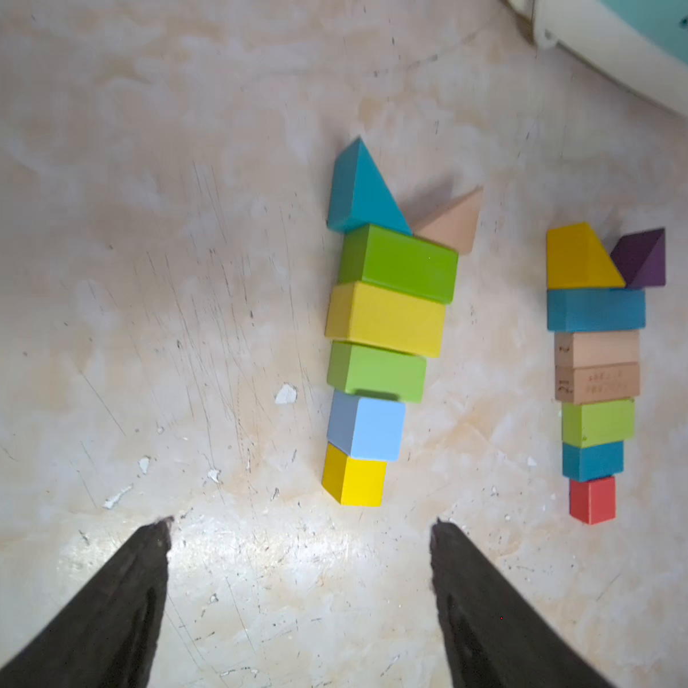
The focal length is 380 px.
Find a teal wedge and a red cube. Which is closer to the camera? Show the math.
Teal wedge: at (361, 191), depth ≈ 19.9 cm
Red cube: at (593, 500), depth ≈ 28.4 cm
Compare the depths: 19.9 < 28.4
Closer: teal wedge
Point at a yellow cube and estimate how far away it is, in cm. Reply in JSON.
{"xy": [355, 477], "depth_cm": 20.3}
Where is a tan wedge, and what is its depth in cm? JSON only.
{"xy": [454, 222], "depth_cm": 22.0}
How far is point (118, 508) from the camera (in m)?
0.188
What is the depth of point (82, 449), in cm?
18.2
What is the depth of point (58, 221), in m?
0.177
